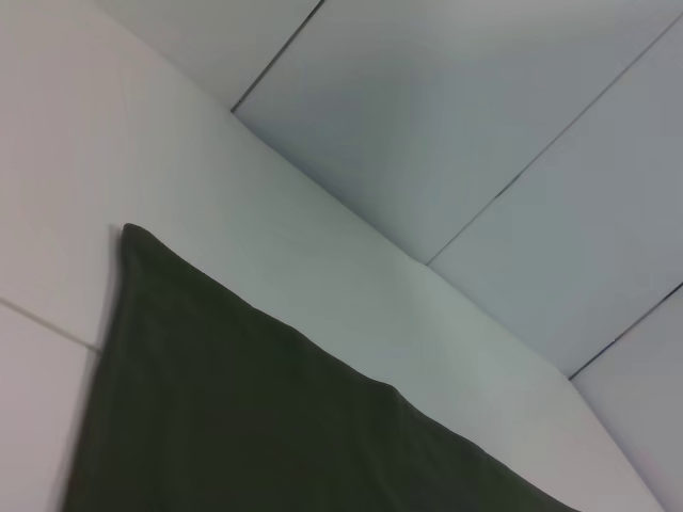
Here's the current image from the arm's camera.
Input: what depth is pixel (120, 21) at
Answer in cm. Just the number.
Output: 70.2
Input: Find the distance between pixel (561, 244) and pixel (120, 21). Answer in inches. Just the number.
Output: 26.1
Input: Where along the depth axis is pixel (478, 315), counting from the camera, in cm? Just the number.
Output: 96.1
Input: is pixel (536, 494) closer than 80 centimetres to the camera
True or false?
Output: True.
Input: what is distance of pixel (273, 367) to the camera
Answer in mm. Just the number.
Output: 399
